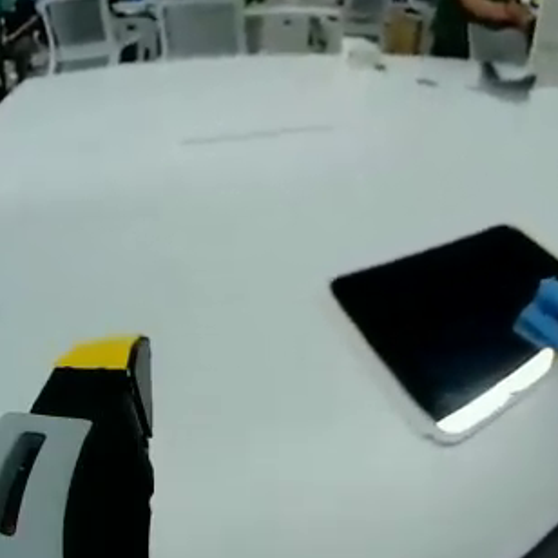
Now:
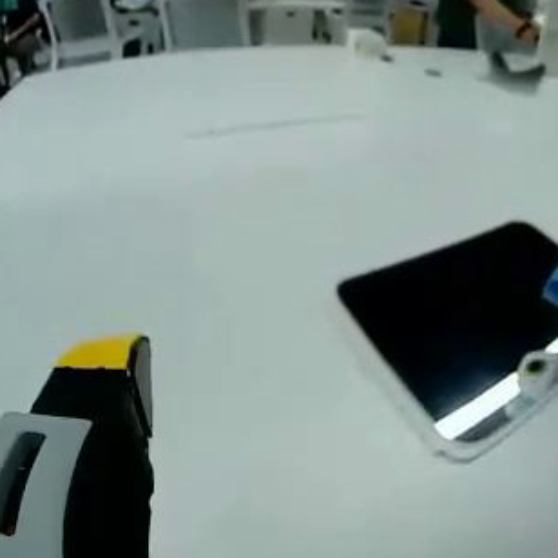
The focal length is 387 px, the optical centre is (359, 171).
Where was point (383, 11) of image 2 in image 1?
[378, 19]
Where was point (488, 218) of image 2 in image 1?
[477, 221]
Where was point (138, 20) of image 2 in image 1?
[136, 25]
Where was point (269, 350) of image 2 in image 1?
[266, 341]
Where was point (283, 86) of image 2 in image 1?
[279, 93]
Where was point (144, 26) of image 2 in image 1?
[141, 31]
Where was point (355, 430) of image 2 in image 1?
[348, 416]
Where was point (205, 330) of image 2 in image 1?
[206, 323]
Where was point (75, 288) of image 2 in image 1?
[79, 283]
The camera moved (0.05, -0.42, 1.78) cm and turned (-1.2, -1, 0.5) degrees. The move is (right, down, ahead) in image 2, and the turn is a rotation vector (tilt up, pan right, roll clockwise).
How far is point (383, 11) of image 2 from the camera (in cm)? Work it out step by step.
In image 1: (378, 19)
Lens distortion: too large to triangulate
Estimated depth ≈ 312.3 cm
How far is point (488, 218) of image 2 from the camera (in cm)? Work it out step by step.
In image 1: (477, 221)
Lens distortion: small
Without the rotation = (477, 221) rotated by (1.2, 1, -0.5) degrees = (485, 212)
Disparity in y = 212 - 218 = -6 px, too small to triangulate
Estimated depth ≈ 39.9 cm
